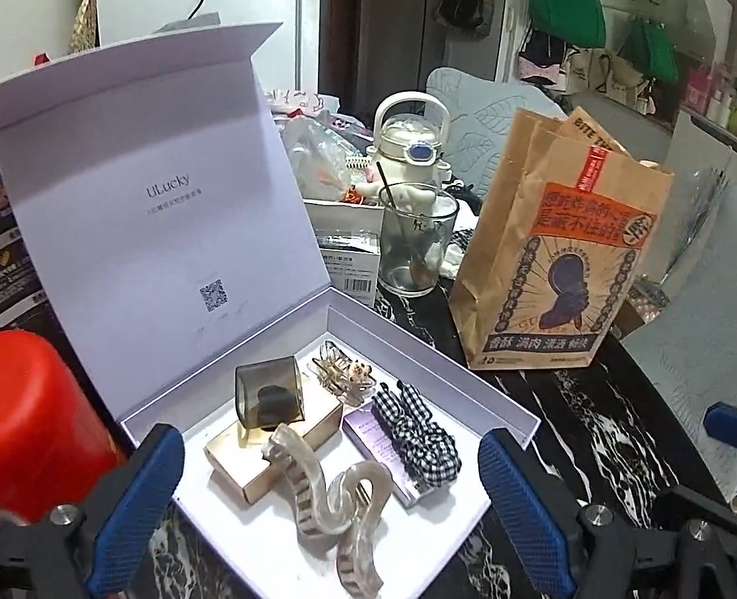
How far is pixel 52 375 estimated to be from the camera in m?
0.16

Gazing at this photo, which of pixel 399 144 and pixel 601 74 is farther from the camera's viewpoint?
pixel 601 74

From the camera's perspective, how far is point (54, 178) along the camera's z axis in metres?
0.20

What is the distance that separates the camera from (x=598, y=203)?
0.930 feet

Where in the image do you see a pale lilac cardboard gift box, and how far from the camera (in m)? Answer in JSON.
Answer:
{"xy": [501, 399], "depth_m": 0.298}

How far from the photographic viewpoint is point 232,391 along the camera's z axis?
324 millimetres

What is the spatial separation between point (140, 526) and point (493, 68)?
2.15 m

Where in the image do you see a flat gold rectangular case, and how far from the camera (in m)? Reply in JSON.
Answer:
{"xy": [255, 468], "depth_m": 0.248}

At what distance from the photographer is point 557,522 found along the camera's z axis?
0.07 metres

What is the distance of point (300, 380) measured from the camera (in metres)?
0.28

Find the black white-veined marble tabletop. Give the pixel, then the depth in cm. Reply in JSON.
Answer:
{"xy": [562, 418], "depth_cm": 35.2}

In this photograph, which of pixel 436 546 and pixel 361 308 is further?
pixel 361 308

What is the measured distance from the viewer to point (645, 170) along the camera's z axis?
26.0cm

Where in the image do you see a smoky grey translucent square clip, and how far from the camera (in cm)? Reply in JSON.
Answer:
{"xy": [269, 402], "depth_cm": 25.2}

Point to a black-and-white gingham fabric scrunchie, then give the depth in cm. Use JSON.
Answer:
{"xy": [416, 432], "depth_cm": 28.8}

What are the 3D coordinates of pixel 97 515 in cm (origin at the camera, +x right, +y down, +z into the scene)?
(-5.6, 4.5, 6.3)

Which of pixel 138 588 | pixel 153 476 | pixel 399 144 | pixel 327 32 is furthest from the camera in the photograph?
pixel 327 32

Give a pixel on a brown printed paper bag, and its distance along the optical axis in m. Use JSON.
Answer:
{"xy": [555, 251], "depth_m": 0.311}

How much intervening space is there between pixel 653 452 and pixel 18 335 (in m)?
0.53

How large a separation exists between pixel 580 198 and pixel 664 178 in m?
0.09

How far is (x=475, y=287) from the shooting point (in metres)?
0.38

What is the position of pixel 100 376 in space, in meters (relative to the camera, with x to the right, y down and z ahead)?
(-0.178, 0.050, 0.227)

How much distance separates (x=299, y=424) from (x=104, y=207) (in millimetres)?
205
